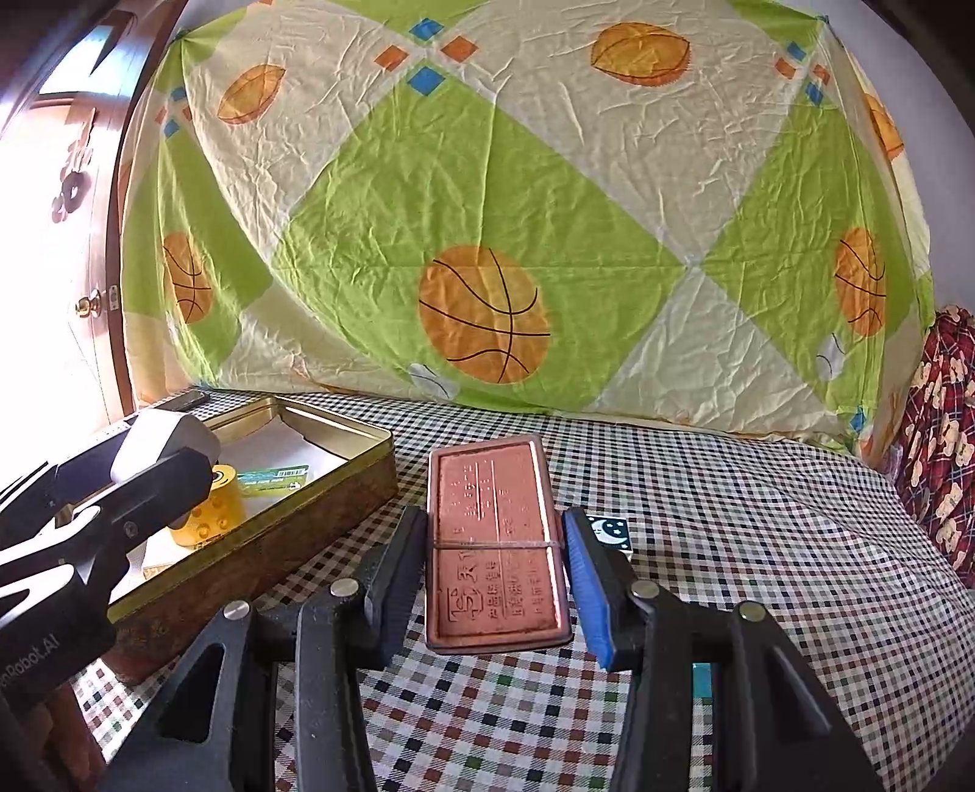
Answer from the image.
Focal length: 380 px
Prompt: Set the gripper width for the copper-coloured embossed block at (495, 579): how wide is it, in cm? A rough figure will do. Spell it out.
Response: Four centimetres.

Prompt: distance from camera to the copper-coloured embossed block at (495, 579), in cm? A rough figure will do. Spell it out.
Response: Ten centimetres.

